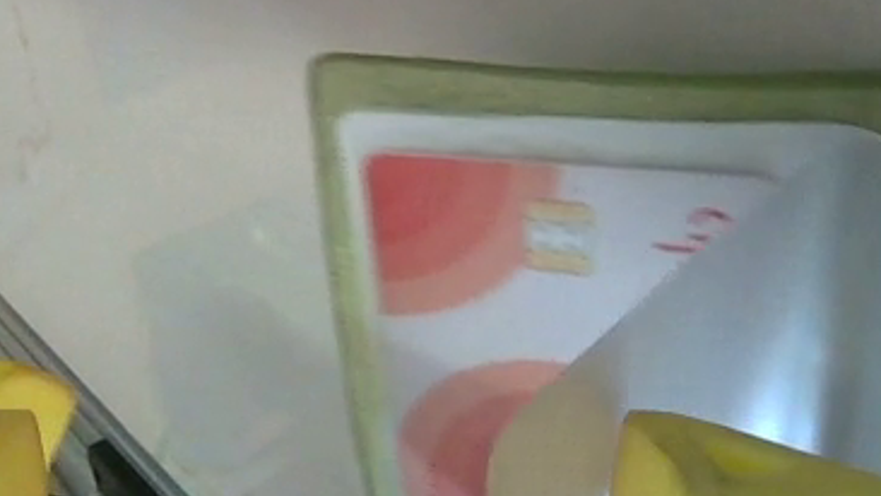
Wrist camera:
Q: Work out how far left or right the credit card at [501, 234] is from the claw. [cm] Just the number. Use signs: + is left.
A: -2.5
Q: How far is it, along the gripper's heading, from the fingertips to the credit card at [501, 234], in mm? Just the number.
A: 45
